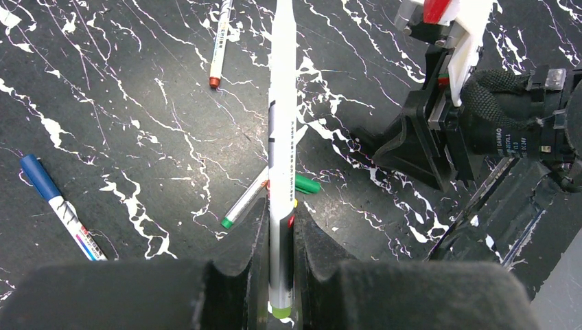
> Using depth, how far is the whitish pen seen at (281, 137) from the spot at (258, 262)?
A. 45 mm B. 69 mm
A.
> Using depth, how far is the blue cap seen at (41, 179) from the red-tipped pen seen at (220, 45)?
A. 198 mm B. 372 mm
A.
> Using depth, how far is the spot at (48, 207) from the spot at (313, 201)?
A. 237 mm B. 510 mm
A.
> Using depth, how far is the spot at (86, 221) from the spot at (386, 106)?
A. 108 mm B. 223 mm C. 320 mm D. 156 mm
C.
